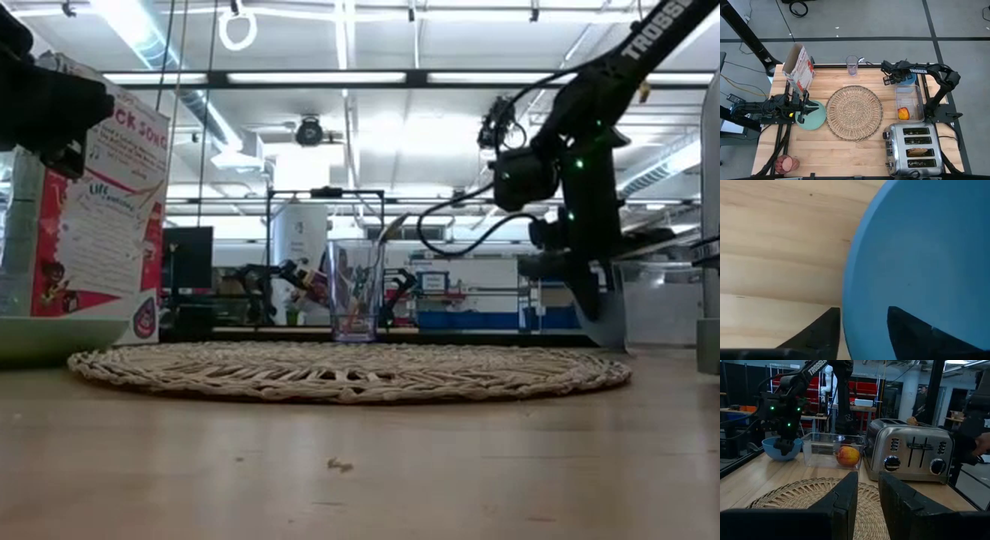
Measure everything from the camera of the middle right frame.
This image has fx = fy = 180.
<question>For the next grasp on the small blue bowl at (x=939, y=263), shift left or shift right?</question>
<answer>right</answer>
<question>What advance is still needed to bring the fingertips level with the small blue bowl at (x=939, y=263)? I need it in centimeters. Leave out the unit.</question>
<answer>6</answer>
